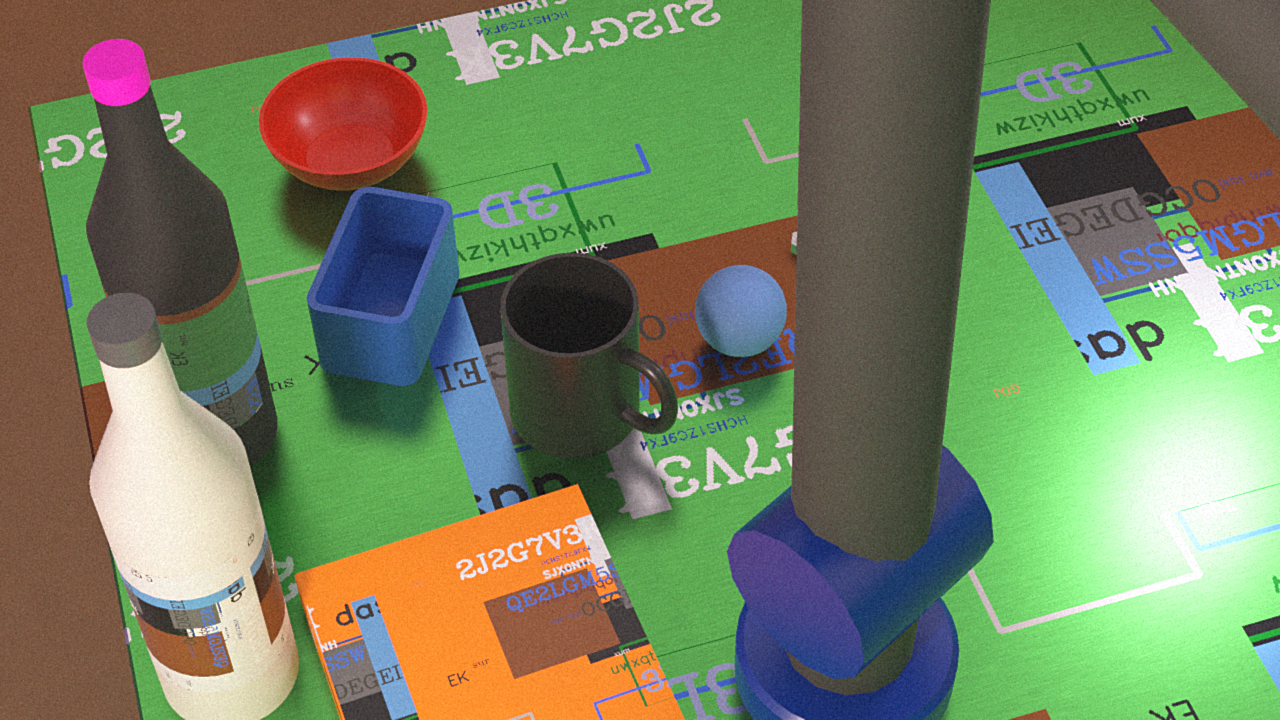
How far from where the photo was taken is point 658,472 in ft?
4.014

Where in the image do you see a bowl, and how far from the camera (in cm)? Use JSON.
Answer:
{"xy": [344, 122], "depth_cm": 140.6}

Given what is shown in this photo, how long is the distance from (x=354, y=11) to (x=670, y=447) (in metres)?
1.435

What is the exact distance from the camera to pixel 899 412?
0.909 metres

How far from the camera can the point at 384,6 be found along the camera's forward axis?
2539 millimetres

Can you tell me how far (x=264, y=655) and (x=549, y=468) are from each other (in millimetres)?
222

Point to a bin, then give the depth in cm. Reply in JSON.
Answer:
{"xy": [383, 284], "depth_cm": 131.5}

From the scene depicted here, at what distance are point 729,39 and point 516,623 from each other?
0.522 metres

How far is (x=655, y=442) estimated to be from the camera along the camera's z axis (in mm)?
1238

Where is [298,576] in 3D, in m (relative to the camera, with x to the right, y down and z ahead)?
(-0.191, 0.121, 1.146)

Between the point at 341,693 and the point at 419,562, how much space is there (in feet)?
0.299

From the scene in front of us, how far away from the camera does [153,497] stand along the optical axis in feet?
3.156

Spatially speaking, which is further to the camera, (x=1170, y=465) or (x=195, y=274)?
(x=1170, y=465)

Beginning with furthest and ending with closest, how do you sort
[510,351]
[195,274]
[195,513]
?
[510,351] > [195,274] > [195,513]

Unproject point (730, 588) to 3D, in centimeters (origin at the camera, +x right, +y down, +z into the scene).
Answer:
(5.2, 13.1, 117.1)

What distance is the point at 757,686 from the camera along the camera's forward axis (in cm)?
109.2

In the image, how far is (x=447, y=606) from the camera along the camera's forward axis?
44.61 inches

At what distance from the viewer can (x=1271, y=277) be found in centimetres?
131.8

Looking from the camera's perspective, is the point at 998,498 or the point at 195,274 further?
the point at 998,498
